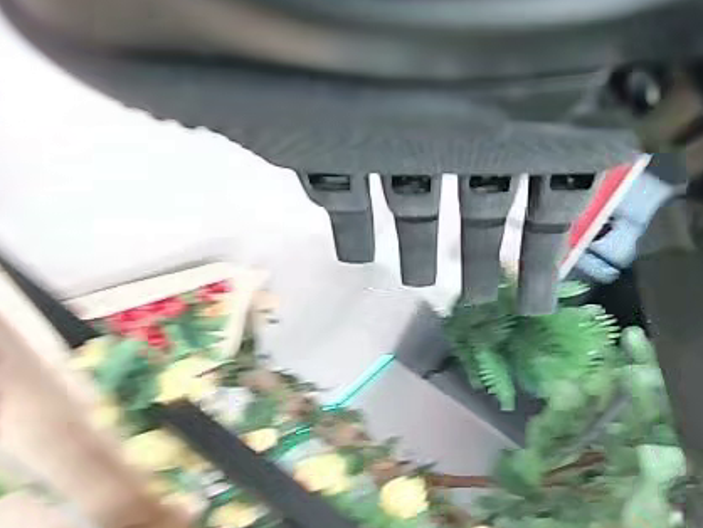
1. 3.8 cm: is the point at column 678, row 322 farther than that from the camera?
Yes.
2. Depth of the point at column 424, row 133 from the viewer (centimeters)? A rough figure will do. Tell me briefly.
Maybe 7 cm.
3. How much extra depth does the point at column 126, row 426 have over the point at column 690, row 157 (centimeters)? A rough figure will do. Tell me briefly.
35 cm behind.
4. Estimate how far the point at column 549, row 234 lies from the point at column 518, row 167 in the physical scene. Report lengths in centimeters. A rough figure will do. Tell me briefly.
Just about 7 cm.
